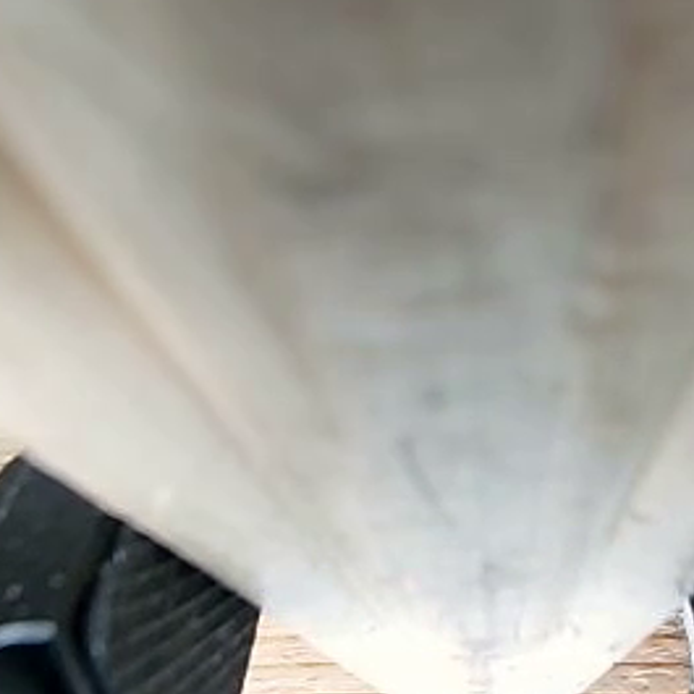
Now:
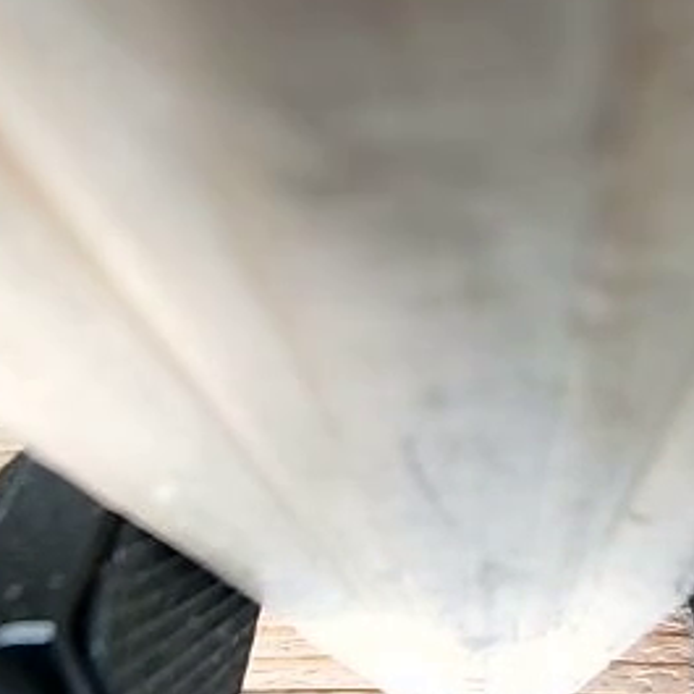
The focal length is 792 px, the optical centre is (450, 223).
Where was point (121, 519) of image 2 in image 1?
on the gripper
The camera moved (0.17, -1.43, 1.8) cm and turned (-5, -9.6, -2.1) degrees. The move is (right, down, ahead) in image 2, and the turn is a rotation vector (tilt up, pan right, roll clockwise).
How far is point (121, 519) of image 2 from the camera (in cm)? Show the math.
In image 1: it moves with the camera, so can't triangulate
Depth by eye ≈ 6.0 cm
